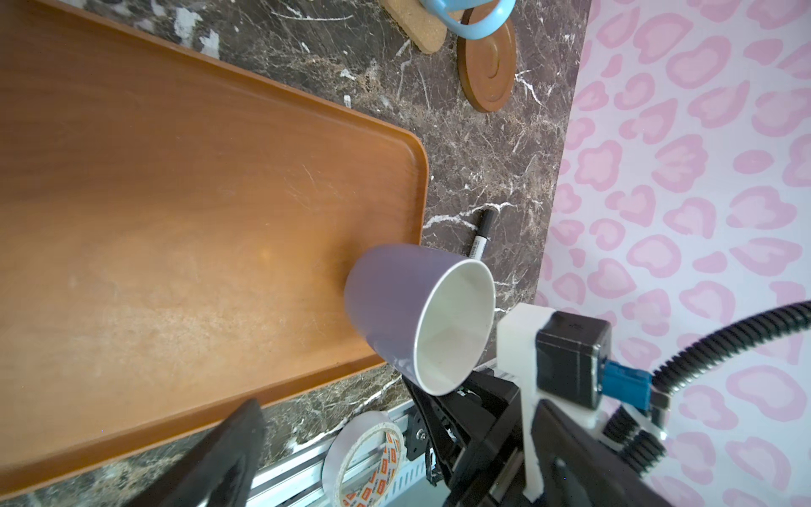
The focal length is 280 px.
what's the in-plane offset to the brown flower-shaped coaster near (485, 57) from the tool tip's line
Answer in a sentence.
=> In the plane normal to the approach direction, the tool must move to align with the brown flower-shaped coaster near (485, 57) by 11 centimeters right and 13 centimeters up.
Tell me the along-axis distance from the gripper's tips to the brown flower-shaped coaster near (485, 57). Answer in a sentence.
=> The fingertips would draw even with the brown flower-shaped coaster near (485, 57) after a forward move of 33 centimeters.
